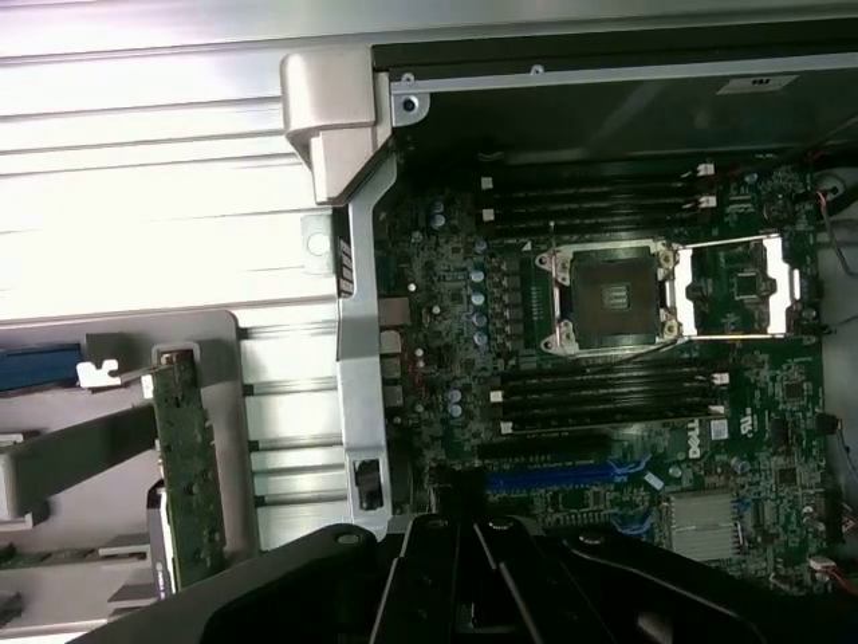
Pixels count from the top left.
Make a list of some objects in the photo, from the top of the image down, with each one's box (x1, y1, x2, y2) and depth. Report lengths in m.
- green motherboard: [375, 160, 839, 593], 0.353 m
- green motherboard: [151, 350, 225, 589], 0.311 m

